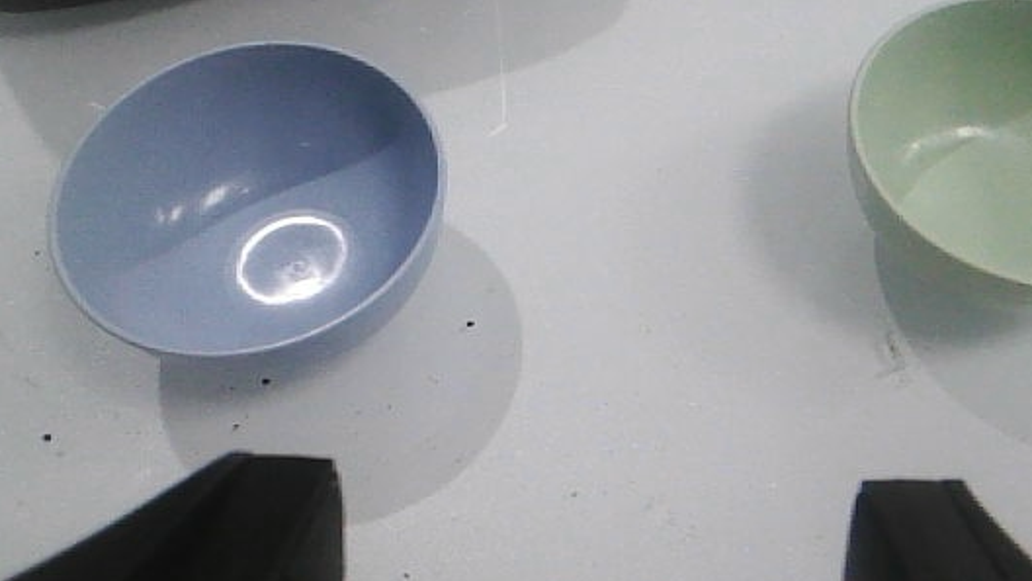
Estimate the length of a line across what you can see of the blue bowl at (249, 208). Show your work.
Actual size: about 13.4 cm
Edges: (51, 240), (442, 160)
Size in the image = sqrt((442 - 51)^2 + (240 - 160)^2) = 399 px
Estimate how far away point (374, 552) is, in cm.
33.1
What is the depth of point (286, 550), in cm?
9.2
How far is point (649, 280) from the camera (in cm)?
38.2
